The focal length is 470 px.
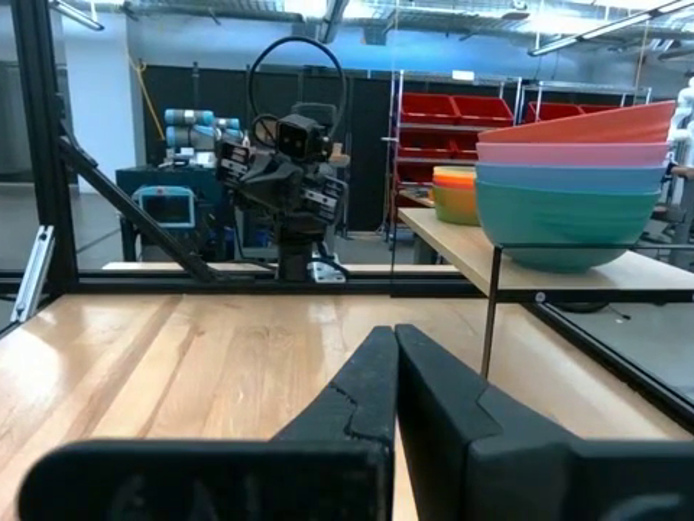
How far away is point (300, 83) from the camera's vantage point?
428.0cm

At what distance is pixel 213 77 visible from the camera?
4.179 meters

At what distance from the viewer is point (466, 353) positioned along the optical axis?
1.902ft

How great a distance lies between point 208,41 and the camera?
4.791 meters

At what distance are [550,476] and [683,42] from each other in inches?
254.71

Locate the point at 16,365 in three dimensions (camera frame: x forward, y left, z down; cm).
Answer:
(50.3, 36.0, 11.4)

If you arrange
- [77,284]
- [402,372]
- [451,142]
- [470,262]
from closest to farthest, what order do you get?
[402,372]
[470,262]
[77,284]
[451,142]

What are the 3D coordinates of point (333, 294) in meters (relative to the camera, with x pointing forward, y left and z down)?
(0.772, 0.023, 0.056)

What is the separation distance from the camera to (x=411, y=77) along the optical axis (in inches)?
180.41

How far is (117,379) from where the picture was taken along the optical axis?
19.11 inches

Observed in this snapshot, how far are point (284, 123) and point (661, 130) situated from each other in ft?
1.357

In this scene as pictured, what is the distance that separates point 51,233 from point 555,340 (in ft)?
2.399

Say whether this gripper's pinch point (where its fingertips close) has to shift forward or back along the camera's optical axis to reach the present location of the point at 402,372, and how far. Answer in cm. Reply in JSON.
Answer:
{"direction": "back", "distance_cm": 2.4}

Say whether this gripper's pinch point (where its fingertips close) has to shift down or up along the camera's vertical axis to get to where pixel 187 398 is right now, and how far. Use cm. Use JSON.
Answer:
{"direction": "down", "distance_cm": 11.6}

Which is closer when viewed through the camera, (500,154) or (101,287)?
(500,154)

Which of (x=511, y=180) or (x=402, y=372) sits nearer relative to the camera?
(x=402, y=372)

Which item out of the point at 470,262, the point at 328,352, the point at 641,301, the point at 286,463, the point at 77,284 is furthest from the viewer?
the point at 77,284

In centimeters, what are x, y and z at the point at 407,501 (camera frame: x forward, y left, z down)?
(33.8, -4.3, 17.5)

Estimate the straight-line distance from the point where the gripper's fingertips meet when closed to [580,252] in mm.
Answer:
308

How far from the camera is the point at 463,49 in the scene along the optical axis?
16.047 feet

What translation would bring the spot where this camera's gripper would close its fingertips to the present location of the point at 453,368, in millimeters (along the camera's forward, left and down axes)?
(-28, -9, -1)

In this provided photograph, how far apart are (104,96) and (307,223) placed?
4749 millimetres

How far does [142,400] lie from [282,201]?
276 millimetres

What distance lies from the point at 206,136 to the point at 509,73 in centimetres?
359.8

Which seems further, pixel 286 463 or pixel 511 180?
pixel 511 180

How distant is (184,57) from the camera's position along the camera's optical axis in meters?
4.738

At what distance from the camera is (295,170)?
58.2 cm
